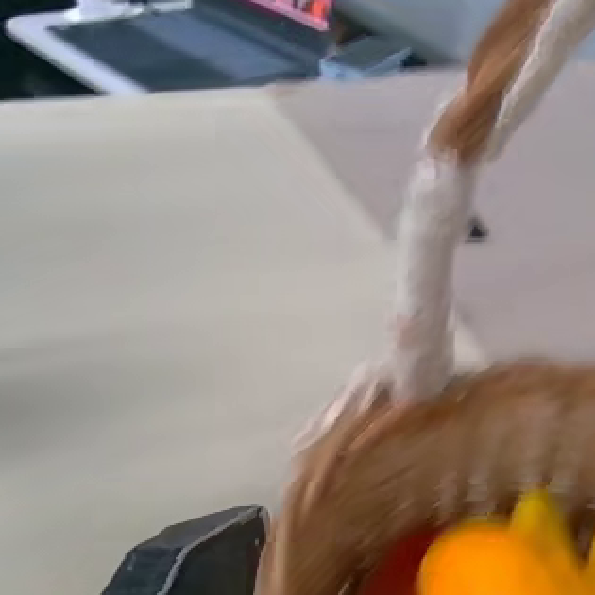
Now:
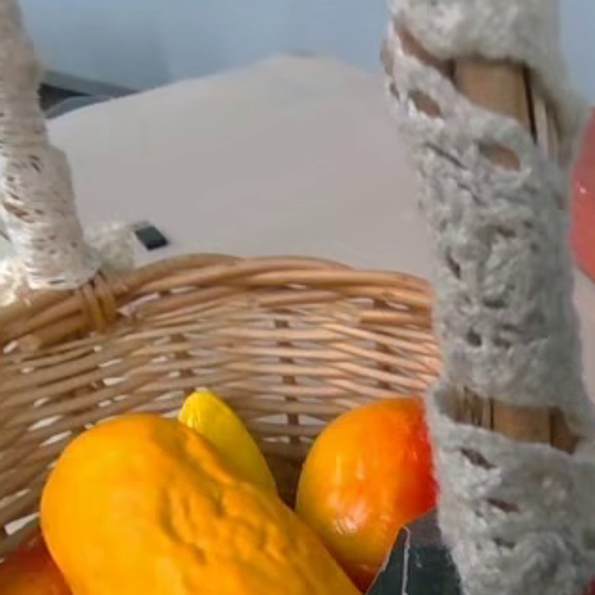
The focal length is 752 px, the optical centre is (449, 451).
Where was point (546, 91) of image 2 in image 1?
moved
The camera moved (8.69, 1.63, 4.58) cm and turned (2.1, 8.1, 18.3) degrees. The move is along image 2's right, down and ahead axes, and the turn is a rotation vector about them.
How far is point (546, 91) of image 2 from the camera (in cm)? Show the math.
In image 1: it moved, so can't triangulate
Estimated depth ≈ 5.6 cm
